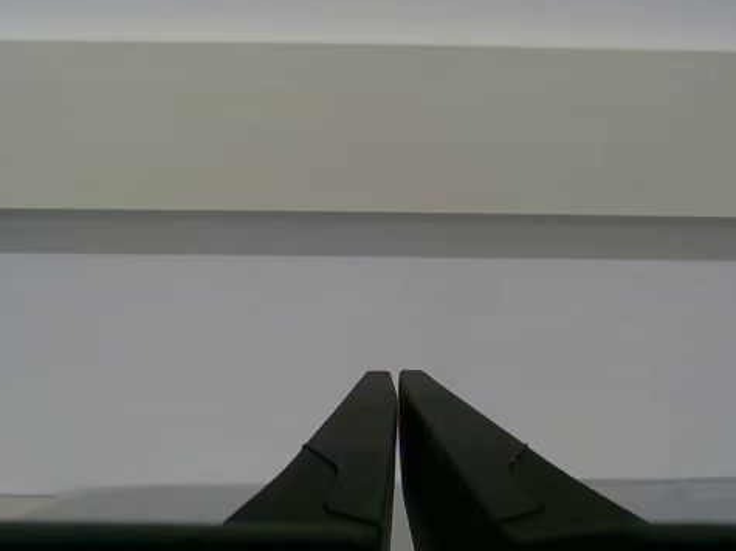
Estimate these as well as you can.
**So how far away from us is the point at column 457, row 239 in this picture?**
53.6 cm

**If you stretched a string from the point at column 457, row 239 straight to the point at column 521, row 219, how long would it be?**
5.6 cm

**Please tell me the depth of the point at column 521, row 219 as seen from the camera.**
53.3 cm

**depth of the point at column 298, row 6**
45.3 cm

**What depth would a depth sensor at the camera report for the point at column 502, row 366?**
57.9 cm

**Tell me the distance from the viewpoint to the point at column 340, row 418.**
8.2 cm

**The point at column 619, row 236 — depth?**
54.4 cm

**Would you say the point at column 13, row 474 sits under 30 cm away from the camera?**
No

